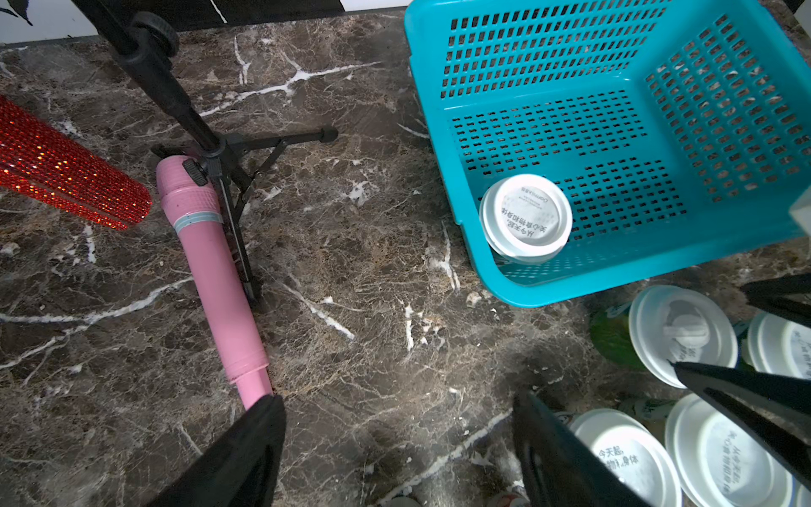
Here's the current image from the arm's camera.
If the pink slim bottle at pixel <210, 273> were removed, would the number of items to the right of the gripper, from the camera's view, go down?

No

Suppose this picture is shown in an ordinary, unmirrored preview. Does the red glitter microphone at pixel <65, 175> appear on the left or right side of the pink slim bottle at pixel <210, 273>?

Left

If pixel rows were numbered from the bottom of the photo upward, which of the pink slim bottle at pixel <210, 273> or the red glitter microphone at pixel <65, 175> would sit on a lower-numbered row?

The pink slim bottle

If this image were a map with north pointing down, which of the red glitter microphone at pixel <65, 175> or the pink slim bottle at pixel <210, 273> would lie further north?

The pink slim bottle

